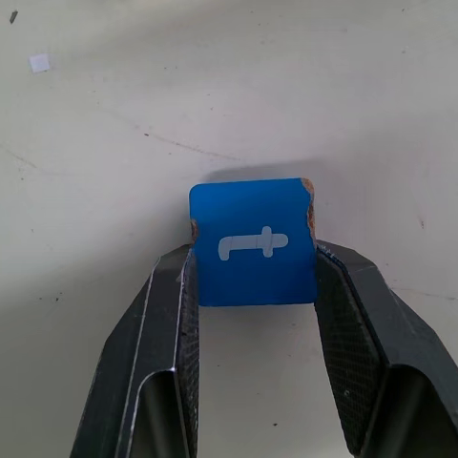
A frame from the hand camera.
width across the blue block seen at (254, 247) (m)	0.029
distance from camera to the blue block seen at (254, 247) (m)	0.091
